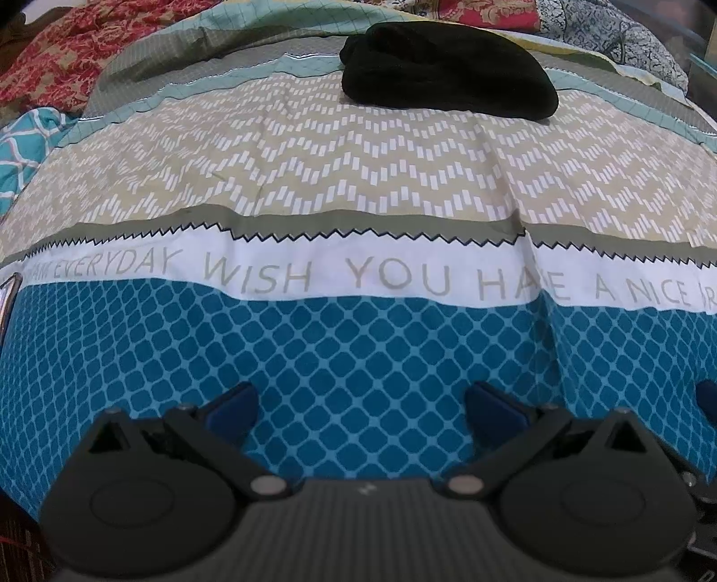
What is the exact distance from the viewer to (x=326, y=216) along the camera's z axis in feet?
0.637

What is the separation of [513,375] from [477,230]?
3.58 inches

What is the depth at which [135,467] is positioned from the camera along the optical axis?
2.18 inches

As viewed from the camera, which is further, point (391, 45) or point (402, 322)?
point (391, 45)

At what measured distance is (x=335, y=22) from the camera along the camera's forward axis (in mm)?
411

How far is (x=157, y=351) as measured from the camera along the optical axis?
0.143 meters

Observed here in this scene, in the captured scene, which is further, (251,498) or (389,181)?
(389,181)

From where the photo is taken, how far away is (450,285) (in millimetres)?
167

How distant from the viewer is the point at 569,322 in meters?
0.147

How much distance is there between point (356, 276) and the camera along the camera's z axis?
16.9 centimetres

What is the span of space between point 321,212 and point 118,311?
139 millimetres

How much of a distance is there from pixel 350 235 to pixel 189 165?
0.157 metres

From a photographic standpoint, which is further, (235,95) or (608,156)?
(235,95)

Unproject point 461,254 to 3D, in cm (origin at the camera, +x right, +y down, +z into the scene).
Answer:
(5.3, -2.9, 17.8)

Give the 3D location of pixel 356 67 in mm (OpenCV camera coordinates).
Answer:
(-9, -226, 255)

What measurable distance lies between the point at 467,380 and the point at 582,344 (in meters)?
0.064

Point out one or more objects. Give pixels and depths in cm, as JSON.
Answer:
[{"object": "bedspread", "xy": [358, 179], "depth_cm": 21.3}]

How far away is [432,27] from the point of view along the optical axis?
10.72 inches
